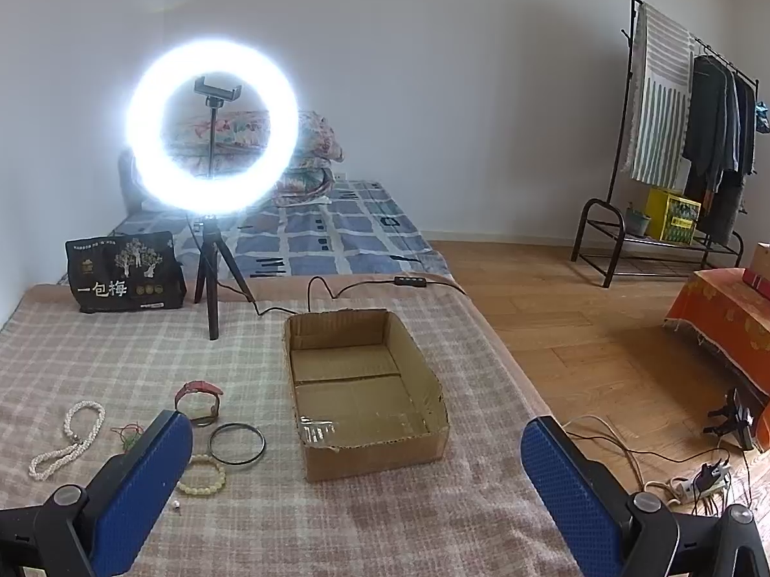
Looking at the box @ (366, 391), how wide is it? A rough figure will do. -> 8 in
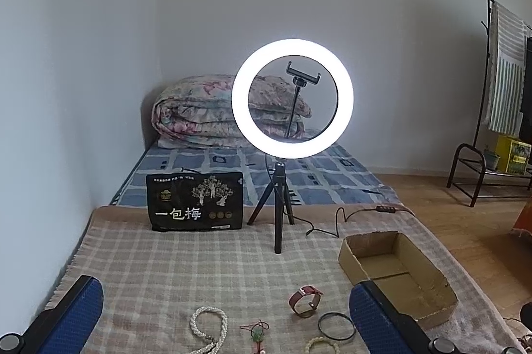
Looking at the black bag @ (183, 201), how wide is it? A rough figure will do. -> 6 in
